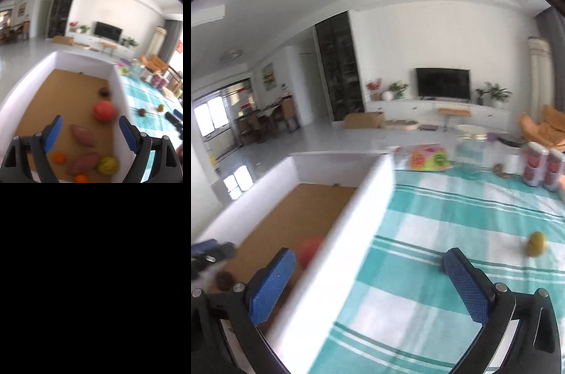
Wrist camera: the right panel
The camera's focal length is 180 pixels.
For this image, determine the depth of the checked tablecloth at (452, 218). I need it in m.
Approximately 0.329 m.
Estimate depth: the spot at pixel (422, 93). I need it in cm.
Roughly 250.0 cm from the viewpoint.
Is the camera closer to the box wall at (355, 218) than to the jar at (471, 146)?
yep
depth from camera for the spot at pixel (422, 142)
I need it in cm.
The spot at pixel (422, 142) sits about 209.3 cm away.
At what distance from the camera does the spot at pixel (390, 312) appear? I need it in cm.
Depth: 19.7 cm.
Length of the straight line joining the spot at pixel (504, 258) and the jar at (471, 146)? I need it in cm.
About 30.8 cm apart.
